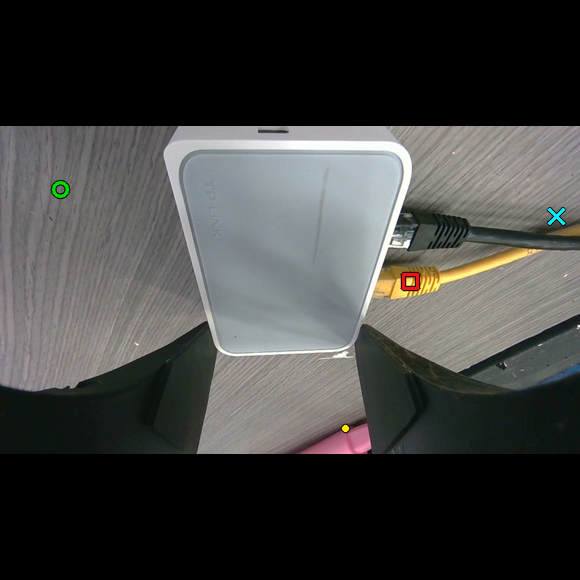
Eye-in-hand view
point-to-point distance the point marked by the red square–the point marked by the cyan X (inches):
3
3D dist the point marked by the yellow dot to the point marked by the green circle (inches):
12
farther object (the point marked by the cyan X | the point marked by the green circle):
point marked by the cyan X
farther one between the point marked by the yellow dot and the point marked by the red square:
point marked by the yellow dot
